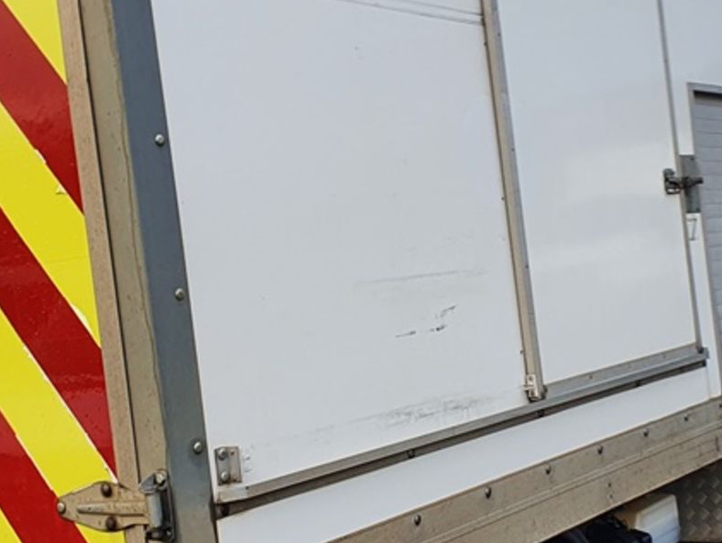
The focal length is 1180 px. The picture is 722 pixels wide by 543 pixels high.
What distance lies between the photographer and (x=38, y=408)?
263 centimetres

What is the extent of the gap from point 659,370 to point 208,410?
195 centimetres

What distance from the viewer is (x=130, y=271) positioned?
2.40 meters

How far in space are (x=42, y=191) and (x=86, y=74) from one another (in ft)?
0.92

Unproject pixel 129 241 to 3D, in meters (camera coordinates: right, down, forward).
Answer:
(-0.45, -0.06, 2.40)

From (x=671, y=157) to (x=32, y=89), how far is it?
2.42 metres

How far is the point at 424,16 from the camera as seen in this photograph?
3.16 metres

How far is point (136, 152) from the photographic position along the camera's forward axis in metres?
2.39

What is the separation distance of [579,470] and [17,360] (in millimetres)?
1647

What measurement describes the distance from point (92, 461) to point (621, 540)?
210 centimetres

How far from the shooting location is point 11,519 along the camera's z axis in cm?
270

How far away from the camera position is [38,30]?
2555mm

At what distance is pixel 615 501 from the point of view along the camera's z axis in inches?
141

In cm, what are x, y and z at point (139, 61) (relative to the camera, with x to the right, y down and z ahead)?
(-43, -41, 242)

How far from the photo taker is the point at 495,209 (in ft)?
10.8

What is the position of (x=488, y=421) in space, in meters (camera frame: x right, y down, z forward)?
(0.34, 0.40, 3.12)

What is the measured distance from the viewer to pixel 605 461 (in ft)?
11.7
